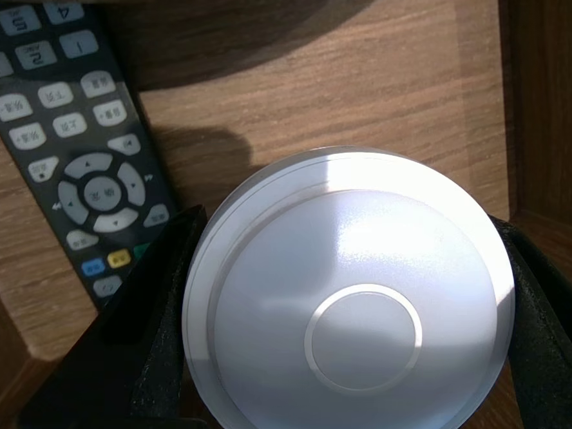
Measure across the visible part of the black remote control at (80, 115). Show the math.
Actual span ≈ 4.8 cm
Edges: (11, 155), (129, 88)
Apparent span = √((129 − 11)² + (155 − 88)²) = 136 px
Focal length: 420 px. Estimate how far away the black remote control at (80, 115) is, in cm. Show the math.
Depth = focal length × actual span / apparent span = 420 × 4.8 / 136 = 14.8 cm
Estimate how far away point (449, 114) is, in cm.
19.5
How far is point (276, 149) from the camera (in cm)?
18.4
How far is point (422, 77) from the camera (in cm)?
18.8
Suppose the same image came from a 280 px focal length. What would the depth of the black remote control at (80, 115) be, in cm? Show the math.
Depth = focal length × actual span / apparent span = 280 × 4.8 / 136 = 9.9 cm
